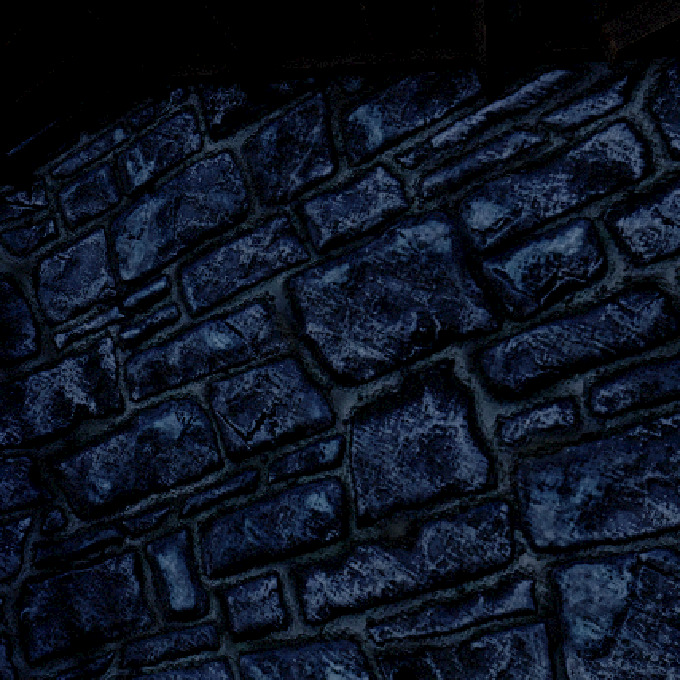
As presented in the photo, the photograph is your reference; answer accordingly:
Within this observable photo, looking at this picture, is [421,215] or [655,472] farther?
[421,215]

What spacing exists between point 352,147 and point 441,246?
2.86 feet

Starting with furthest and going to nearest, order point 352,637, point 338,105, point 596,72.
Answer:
1. point 338,105
2. point 596,72
3. point 352,637

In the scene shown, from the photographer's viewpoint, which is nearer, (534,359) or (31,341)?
(534,359)

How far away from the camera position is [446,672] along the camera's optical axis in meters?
2.63

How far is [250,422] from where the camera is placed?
127 inches

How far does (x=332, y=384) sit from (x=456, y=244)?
1.08 meters

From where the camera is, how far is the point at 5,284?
13.0 ft

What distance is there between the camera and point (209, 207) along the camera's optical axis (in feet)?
11.8

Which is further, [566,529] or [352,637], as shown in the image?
[352,637]

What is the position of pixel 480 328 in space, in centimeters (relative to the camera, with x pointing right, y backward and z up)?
(78, -292, 4)

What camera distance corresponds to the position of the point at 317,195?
11.1 feet

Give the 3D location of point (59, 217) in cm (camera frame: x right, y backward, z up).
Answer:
(-218, -400, 93)

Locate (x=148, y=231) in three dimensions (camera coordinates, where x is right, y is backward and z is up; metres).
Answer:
(-1.38, -3.72, 0.76)

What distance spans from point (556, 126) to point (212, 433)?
2.70 m

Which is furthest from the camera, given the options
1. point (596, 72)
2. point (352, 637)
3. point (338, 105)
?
point (338, 105)

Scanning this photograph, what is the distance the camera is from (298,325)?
3.25 meters

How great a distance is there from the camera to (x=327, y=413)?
122 inches

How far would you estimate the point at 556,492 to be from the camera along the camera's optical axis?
2652 millimetres

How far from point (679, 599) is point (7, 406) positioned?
4.34m

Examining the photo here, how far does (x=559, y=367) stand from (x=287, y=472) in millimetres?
1673

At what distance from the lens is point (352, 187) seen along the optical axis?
331cm

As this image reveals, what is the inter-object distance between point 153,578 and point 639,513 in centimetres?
295
